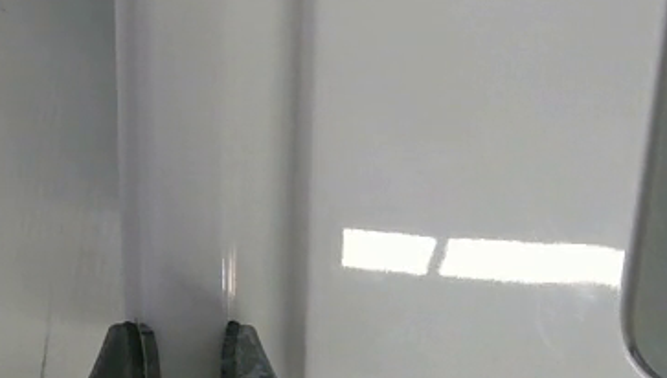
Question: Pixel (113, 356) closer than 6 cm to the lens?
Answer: no

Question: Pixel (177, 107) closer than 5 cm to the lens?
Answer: no

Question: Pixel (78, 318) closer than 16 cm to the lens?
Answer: no

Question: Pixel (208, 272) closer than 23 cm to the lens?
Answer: yes

